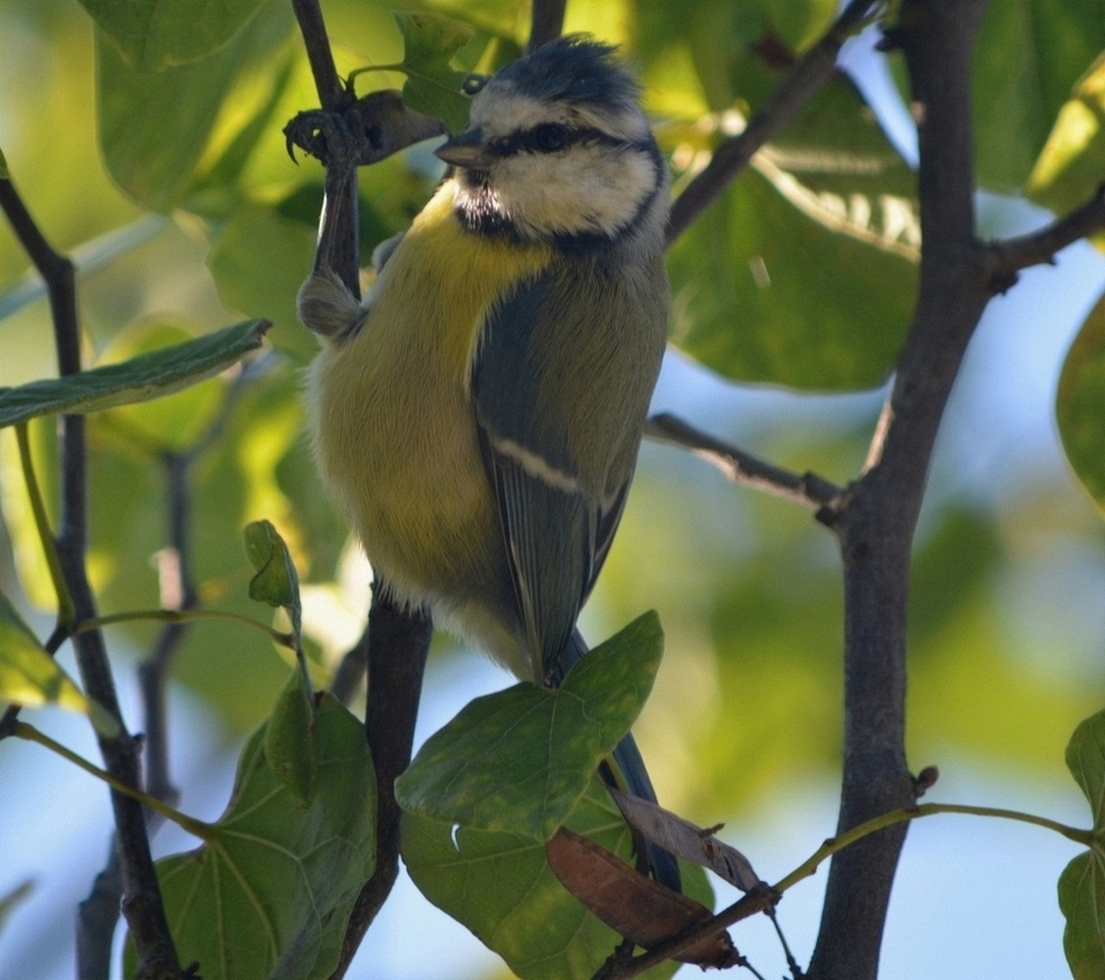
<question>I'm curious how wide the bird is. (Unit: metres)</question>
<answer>Around 0.048 m.</answer>
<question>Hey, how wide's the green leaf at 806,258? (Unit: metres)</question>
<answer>Around 0.044 m.</answer>
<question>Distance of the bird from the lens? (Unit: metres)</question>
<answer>Around 0.291 m.</answer>
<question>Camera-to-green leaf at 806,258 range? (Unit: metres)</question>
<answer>Around 0.323 m.</answer>
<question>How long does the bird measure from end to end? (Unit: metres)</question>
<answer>Around 0.114 m.</answer>
